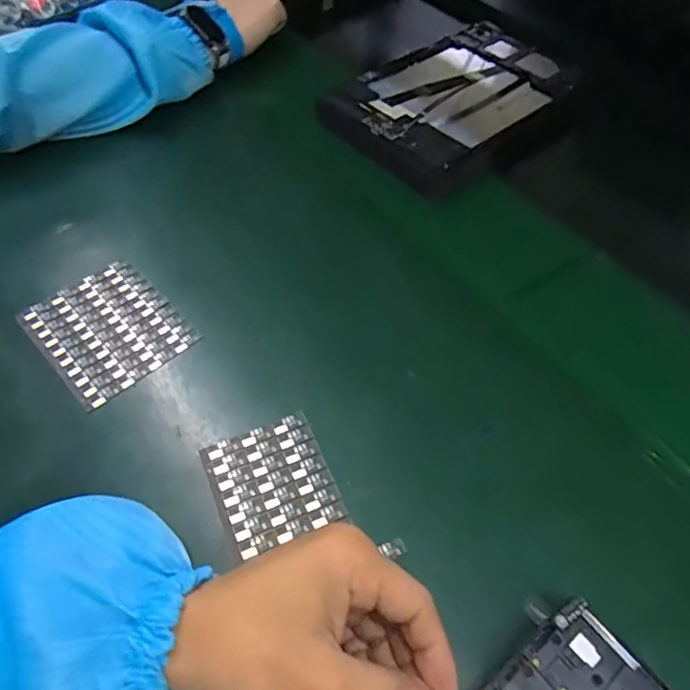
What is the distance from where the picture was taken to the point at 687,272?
838 mm

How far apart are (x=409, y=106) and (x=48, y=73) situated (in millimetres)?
304

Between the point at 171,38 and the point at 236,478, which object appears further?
the point at 171,38

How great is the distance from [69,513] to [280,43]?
2.114 ft

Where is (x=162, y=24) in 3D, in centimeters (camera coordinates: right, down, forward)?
(-16.8, -29.5, 52.0)

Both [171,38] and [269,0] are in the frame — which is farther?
[269,0]

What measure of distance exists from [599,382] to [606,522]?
97 mm

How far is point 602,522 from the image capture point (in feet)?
1.038

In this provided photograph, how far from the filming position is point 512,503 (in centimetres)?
32.1

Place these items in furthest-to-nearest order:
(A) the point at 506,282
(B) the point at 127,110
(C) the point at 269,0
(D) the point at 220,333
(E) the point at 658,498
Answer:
(C) the point at 269,0 → (B) the point at 127,110 → (A) the point at 506,282 → (D) the point at 220,333 → (E) the point at 658,498

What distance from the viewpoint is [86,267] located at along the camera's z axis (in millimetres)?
427

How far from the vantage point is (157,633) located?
0.203 metres

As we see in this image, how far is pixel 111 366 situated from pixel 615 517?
1.039 ft

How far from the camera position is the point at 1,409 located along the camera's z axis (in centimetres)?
33.8

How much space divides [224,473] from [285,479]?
0.115 ft

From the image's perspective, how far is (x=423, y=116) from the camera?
503 millimetres

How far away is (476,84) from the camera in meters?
0.543

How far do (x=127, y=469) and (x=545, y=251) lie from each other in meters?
0.346

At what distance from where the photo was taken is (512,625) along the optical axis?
0.973 feet

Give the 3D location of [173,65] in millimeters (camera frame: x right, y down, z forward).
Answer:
(-154, -251, 507)

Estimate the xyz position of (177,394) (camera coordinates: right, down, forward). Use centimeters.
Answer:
(-10.4, 3.1, 35.0)

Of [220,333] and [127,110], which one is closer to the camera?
[220,333]

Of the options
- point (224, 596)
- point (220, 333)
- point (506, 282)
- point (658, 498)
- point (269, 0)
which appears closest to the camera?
point (224, 596)
